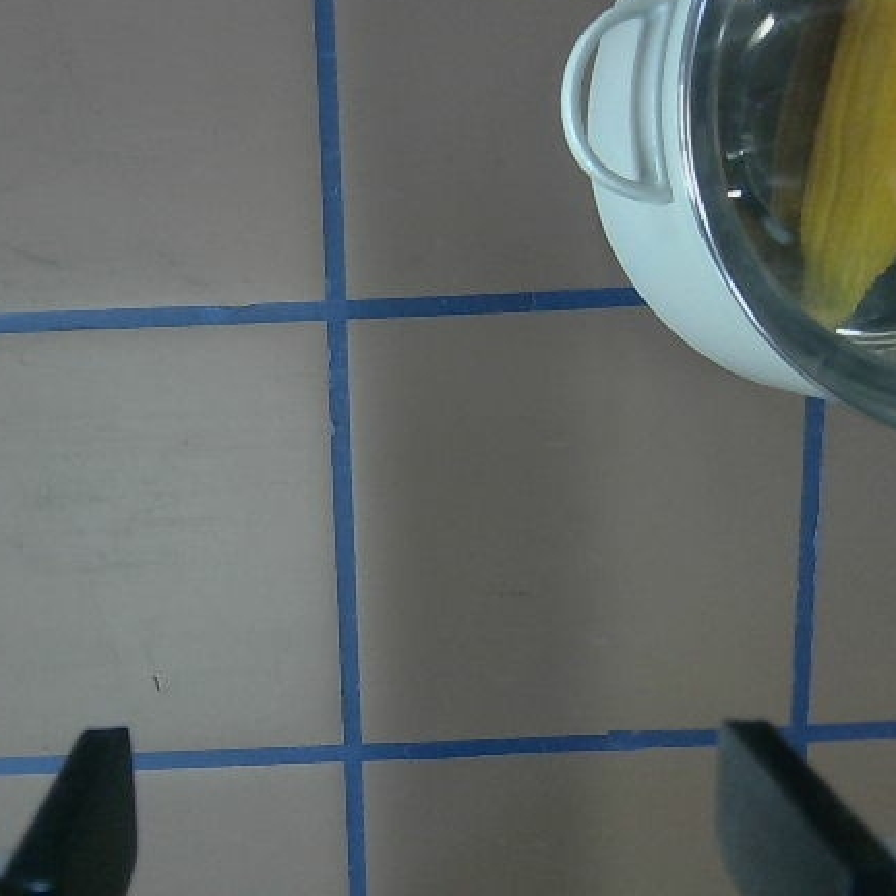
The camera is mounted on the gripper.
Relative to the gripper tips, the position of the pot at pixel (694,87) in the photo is higher.
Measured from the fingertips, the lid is 0.344 m away.
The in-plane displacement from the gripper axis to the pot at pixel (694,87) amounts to 0.109 m right and 0.148 m up.
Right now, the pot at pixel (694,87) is 0.261 m from the gripper tips.
